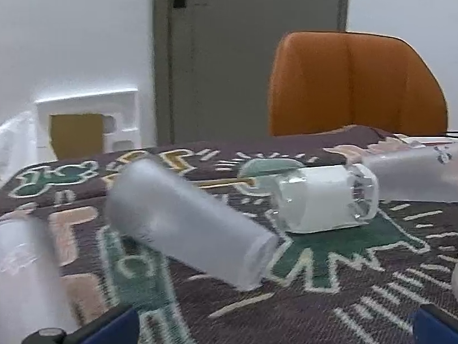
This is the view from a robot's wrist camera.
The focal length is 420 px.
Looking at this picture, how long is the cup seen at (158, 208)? Around 15.7 cm.
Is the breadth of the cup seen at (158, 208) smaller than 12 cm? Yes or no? Yes.
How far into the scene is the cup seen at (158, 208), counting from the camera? Around 35.6 cm.
